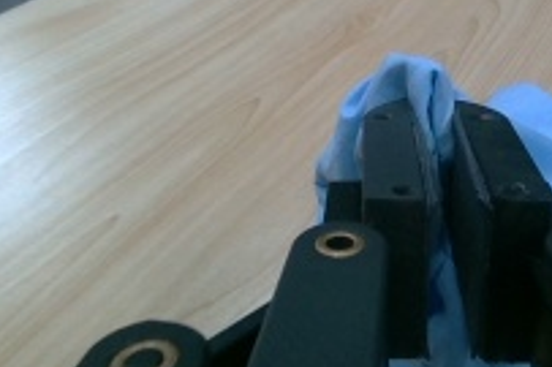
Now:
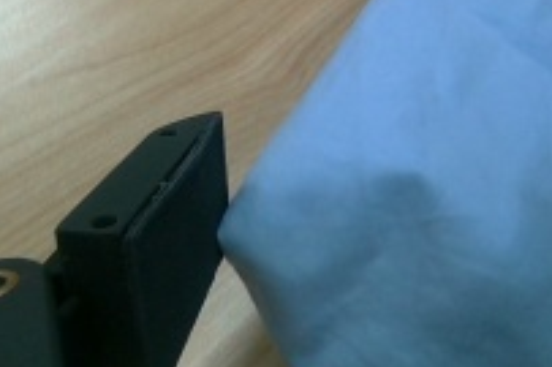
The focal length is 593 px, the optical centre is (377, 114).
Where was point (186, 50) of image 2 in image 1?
[269, 281]
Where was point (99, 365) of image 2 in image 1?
on the gripper
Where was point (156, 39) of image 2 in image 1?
[246, 275]
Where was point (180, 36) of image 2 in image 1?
[263, 270]
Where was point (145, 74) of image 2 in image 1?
[245, 306]
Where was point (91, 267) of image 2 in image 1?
on the gripper
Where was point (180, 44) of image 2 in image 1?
[264, 277]
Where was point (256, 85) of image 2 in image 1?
hidden
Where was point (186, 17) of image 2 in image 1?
[263, 253]
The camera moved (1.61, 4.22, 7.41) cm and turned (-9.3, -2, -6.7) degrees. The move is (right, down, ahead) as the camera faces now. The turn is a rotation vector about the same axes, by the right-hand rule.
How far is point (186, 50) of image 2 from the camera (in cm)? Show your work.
Match in image 1: (269, 281)
Lens distortion: small
With the camera's turn undone = (269, 281) rotated by (9.3, 2, 6.7) degrees = (281, 168)
Parallax in y = 168 - 50 = 118 px
Pixels from centre = 168 - 114 = 54 px
Depth = (focal length * move down - pixels from centre * move ahead) / parallax = (593 * 4.22 - 54 * 7.41) / 118 = (2502.46 - 400.14) / 118 = 2102.32 / 118 = 17.8 cm
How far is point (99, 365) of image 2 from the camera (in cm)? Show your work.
Match in image 1: it moves with the camera, so can't triangulate
Depth ≈ 6.9 cm
